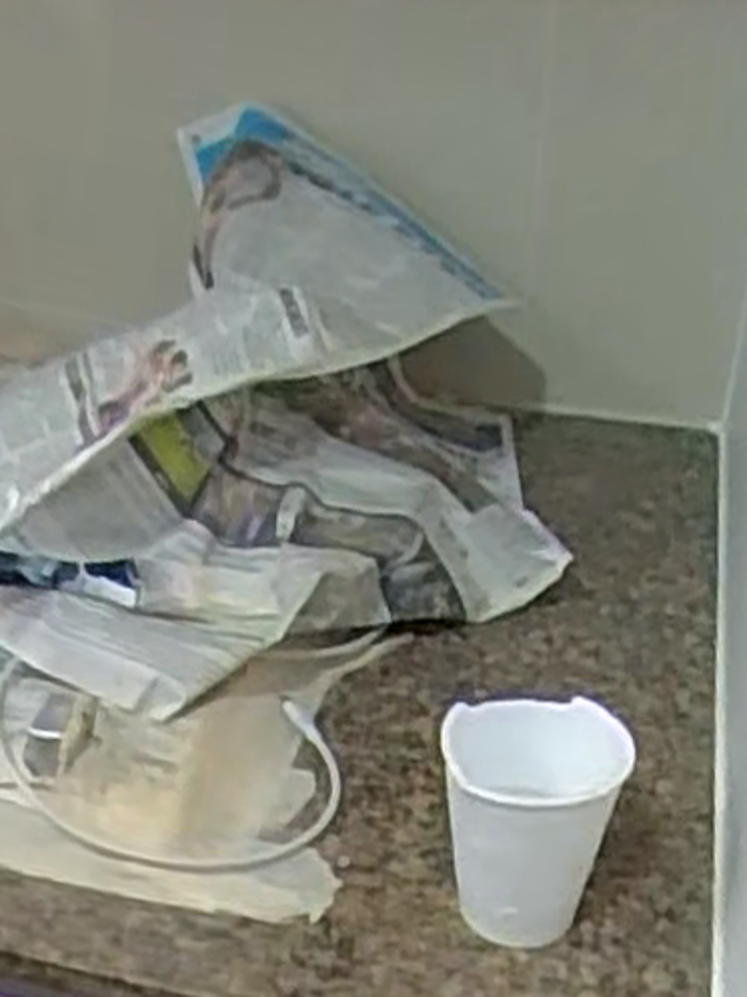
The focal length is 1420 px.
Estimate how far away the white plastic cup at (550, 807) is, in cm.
60.7
